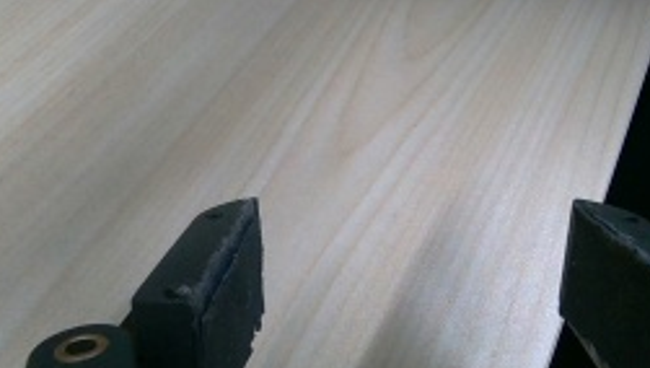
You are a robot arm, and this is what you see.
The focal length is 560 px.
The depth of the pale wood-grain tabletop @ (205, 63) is 16 cm.
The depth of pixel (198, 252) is 8 cm.
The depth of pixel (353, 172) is 15 cm.
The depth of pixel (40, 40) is 15 cm.
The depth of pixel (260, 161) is 14 cm.
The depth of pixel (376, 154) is 15 cm.
